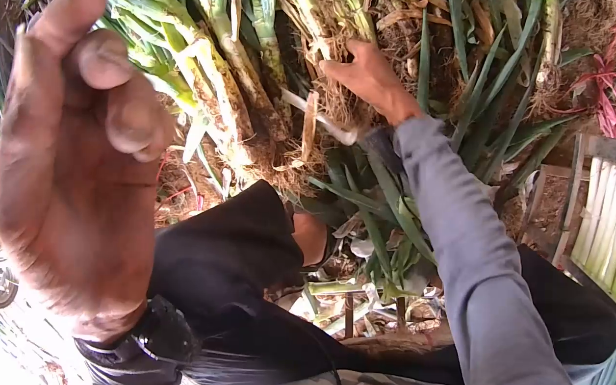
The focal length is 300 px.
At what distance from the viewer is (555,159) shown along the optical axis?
57.6cm

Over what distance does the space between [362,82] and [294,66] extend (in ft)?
0.764

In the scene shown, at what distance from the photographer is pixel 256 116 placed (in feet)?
1.812

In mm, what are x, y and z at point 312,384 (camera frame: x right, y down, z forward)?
(9, 266, 356)

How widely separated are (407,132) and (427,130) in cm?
2.6

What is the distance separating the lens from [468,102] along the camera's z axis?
496mm

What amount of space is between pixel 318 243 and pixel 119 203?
521mm

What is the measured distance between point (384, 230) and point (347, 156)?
167 millimetres

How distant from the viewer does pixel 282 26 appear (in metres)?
0.548

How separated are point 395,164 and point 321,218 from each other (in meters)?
0.248

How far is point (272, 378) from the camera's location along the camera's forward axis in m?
0.333

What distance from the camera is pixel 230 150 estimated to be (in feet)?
1.782

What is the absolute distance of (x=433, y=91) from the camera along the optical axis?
0.505 metres

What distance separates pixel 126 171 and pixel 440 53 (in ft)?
1.776

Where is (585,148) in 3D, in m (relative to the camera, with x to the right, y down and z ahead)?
(0.554, -0.066, 0.404)

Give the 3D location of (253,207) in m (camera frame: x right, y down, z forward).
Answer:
(-0.082, 0.023, 0.447)

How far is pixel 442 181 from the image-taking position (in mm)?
340

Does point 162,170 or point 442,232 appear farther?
point 162,170

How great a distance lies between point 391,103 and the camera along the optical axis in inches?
14.42
